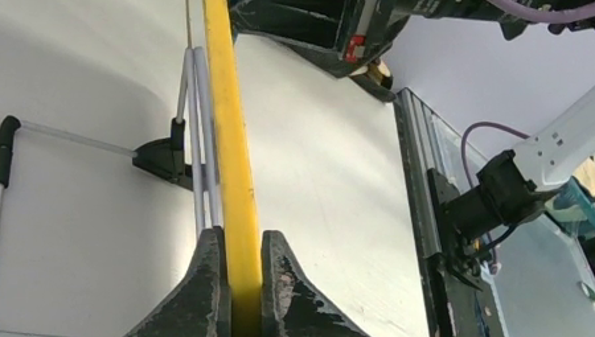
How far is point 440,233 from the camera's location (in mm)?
775

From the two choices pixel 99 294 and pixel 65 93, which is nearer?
pixel 99 294

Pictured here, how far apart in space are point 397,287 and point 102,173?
0.36 meters

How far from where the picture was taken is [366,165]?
0.75 m

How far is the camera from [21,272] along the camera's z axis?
1.066 ft

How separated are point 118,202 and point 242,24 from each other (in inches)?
6.19

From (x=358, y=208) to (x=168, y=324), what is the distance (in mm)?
595

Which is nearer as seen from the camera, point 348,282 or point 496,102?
point 348,282

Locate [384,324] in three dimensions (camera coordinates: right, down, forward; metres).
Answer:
(0.085, 0.155, 0.574)

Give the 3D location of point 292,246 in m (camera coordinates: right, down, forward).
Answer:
(-0.005, 0.073, 0.536)

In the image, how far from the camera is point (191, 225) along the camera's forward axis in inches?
17.72

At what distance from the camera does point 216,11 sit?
150 millimetres

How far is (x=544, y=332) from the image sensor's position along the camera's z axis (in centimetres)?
85.9

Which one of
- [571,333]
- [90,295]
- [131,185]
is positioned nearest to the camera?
[90,295]

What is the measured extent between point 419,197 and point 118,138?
0.49 m

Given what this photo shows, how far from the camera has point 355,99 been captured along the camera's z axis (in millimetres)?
849

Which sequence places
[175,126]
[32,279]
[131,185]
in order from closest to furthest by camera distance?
[32,279] → [131,185] → [175,126]

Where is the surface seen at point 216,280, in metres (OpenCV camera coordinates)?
(-0.015, 0.020, 0.103)

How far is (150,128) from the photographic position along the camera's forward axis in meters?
0.48

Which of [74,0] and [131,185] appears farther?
[74,0]

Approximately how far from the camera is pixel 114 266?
37.6 cm

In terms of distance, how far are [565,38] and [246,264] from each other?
3.355ft

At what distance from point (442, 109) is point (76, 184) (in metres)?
0.83
